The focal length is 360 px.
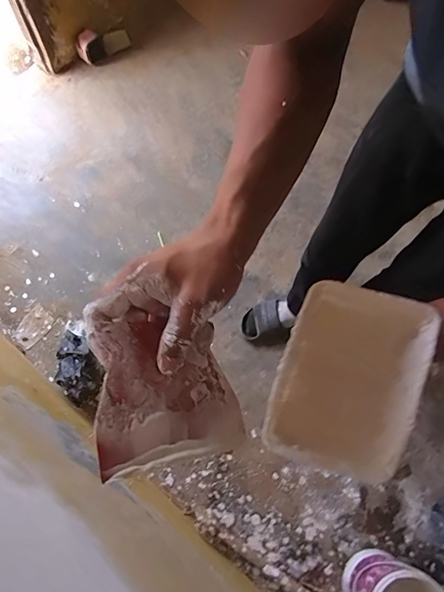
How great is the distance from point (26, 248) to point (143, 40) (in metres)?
1.05

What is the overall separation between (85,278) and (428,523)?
1220 mm

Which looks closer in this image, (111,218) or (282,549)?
(282,549)

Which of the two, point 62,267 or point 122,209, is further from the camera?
point 122,209

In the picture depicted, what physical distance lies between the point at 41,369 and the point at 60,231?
0.48 metres

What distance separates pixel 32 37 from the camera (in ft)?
4.32

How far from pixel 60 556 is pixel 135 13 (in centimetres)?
188.1

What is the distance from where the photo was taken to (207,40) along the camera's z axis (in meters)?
1.49

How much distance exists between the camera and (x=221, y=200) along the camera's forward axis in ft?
0.98

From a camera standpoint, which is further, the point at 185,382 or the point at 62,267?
the point at 62,267

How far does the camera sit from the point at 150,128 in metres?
1.40

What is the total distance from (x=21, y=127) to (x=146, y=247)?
0.71 meters

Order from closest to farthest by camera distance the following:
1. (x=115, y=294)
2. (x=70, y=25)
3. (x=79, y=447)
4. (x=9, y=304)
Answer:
1. (x=115, y=294)
2. (x=79, y=447)
3. (x=9, y=304)
4. (x=70, y=25)

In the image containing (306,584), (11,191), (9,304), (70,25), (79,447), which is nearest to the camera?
(79,447)

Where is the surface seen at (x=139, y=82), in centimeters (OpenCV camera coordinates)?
(-32.1, -80.9, 144.5)

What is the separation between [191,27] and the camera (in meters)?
1.52

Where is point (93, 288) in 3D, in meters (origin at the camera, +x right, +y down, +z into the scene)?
(-0.422, -0.022, 1.159)

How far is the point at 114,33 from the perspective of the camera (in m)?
1.53

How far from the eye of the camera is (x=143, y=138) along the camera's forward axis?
1.38 m

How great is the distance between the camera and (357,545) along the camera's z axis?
959mm

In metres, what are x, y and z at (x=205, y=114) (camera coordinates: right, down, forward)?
(-0.068, -0.661, 1.403)

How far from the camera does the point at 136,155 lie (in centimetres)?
136.8

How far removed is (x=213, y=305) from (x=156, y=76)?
1.47 meters
